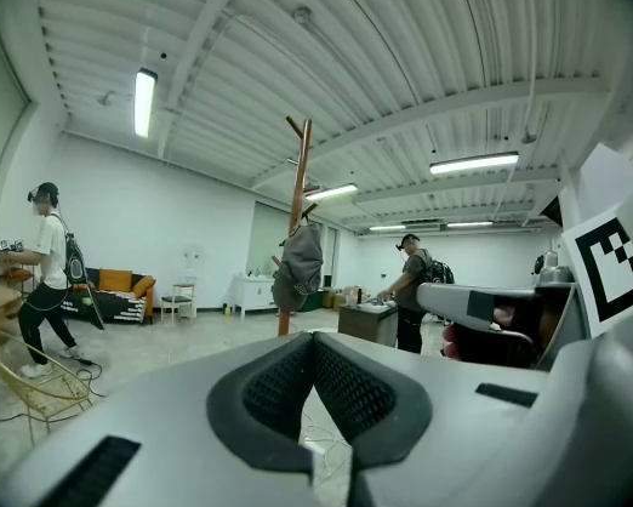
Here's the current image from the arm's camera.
Can you tell me whether pixel (154, 318) or pixel (241, 224) is closer to the camera? Answer in JSON.

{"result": "pixel (154, 318)"}

Can you tell how far pixel (455, 102) is from the camera (m)? Answer in JSON.

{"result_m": 1.58}

Give me the depth of pixel (398, 137). Answer in m. Answer in JSON.

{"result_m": 2.74}

For this image, determine the depth of pixel (172, 314). Answer in m. Answer in JSON.

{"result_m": 3.03}

Please compute the straight-line distance between pixel (349, 79) and pixel (398, 137). Answer in m. Answer in JSON.

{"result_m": 1.45}

